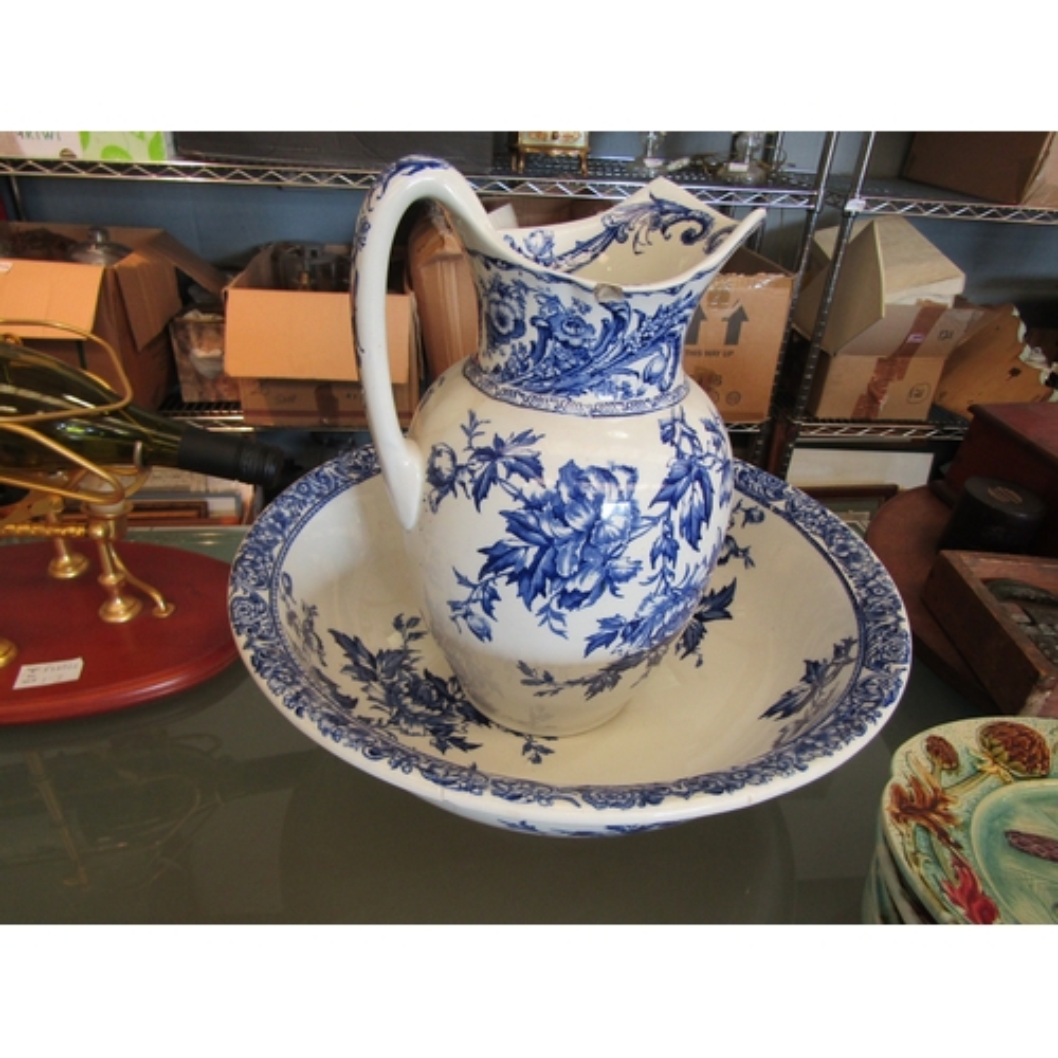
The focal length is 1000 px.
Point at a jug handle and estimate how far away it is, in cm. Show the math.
Pixel: (373, 312)
Endpoints: (398, 519), (407, 159)
Apparent span = √((407 - 398)² + (519 - 159)²) = 360 px
Real span ≈ 18.4 cm
Distance from the camera = focal length · real span / apparent span = 1000 · 18.4 / 360 = 51.1 cm
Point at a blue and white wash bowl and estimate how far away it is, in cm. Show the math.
Pixel: (629, 771)
Endpoints: (235, 637), (902, 688)
Apparent span = √((902 - 235)² + (688 - 637)²) = 669 px
Real span ≈ 42.7 cm
Distance from the camera = focal length · real span / apparent span = 1000 · 42.7 / 669 = 63.8 cm
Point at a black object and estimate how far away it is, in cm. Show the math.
Pixel: (993, 517)
Endpoints: (944, 527), (1046, 508)
Apparent span = √((1046 - 944)² + (527 - 508)²) = 104 px
Real span ≈ 7.8 cm
Distance from the camera = focal length · real span / apparent span = 1000 · 7.8 / 104 = 75.0 cm
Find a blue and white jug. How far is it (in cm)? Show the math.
Pixel: (557, 445)
Endpoints: (549, 229), (561, 733)
Apparent span = √((561 - 549)² + (733 - 229)²) = 504 px
Real span ≈ 27.7 cm
Distance from the camera = focal length · real span / apparent span = 1000 · 27.7 / 504 = 55.0 cm
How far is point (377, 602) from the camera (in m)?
0.716
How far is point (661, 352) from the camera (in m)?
0.551
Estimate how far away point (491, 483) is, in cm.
54.1
